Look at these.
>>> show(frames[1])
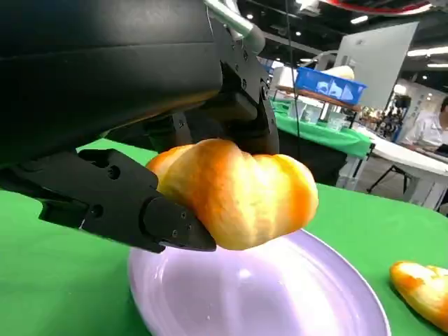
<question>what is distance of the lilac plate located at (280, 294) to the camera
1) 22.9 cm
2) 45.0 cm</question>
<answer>1)</answer>
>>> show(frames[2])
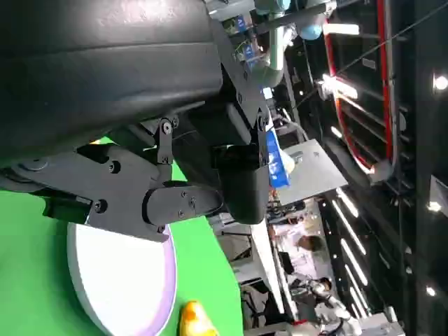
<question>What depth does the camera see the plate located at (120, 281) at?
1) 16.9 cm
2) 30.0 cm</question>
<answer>2)</answer>
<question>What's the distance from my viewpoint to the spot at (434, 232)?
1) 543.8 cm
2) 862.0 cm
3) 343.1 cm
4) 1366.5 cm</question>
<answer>3)</answer>
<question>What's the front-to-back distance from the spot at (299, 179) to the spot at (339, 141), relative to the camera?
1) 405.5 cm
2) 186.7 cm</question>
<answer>1)</answer>
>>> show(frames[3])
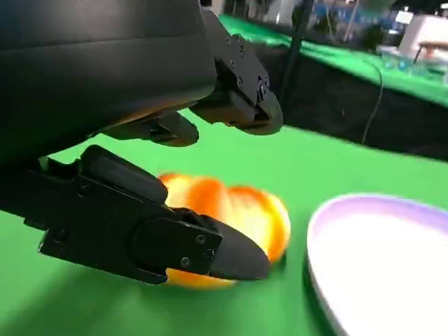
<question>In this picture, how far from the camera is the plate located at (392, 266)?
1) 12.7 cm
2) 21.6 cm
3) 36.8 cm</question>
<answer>2)</answer>
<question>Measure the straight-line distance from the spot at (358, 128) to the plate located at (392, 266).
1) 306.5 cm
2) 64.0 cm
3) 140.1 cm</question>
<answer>2)</answer>
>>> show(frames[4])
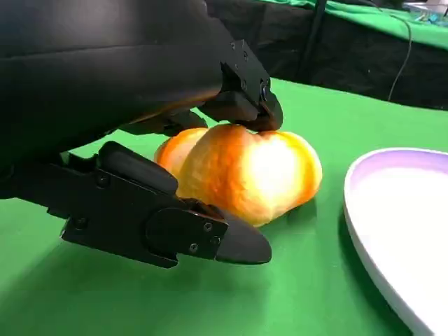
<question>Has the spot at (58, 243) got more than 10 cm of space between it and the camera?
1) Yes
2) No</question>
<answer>1)</answer>
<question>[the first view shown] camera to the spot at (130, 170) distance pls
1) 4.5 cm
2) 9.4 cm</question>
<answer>2)</answer>
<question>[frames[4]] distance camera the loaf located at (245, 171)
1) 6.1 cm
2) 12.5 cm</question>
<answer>2)</answer>
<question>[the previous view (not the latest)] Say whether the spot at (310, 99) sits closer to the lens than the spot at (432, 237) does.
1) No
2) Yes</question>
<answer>1)</answer>
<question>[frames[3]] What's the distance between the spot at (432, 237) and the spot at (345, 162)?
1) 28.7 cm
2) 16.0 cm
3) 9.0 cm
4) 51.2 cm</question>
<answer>2)</answer>
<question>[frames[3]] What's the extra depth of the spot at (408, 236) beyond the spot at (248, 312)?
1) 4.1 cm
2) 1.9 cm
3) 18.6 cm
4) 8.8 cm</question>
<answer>4)</answer>
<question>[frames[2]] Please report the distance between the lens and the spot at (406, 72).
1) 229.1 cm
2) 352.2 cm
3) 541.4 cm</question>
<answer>2)</answer>
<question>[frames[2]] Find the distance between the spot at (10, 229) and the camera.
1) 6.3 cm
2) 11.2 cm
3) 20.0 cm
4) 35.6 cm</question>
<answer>3)</answer>
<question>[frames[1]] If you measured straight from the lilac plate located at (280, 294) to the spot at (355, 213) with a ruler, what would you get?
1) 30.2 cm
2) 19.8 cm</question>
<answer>1)</answer>
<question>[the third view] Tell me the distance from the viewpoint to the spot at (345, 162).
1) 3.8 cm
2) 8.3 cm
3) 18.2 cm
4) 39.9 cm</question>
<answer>4)</answer>
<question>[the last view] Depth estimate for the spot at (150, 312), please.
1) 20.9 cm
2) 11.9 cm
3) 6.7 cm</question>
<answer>2)</answer>
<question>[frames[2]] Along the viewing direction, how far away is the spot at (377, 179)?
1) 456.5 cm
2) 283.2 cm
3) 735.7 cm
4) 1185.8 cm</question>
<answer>1)</answer>
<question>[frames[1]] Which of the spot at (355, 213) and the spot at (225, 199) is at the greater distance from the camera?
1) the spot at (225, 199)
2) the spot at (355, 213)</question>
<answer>2)</answer>
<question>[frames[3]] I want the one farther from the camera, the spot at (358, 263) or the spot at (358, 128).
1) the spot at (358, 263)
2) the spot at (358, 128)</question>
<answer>2)</answer>
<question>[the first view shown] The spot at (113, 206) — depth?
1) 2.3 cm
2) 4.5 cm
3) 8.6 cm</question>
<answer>3)</answer>
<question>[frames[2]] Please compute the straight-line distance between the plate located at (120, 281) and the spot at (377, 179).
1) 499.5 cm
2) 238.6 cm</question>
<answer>1)</answer>
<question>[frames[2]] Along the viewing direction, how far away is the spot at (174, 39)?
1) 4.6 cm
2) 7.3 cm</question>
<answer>2)</answer>
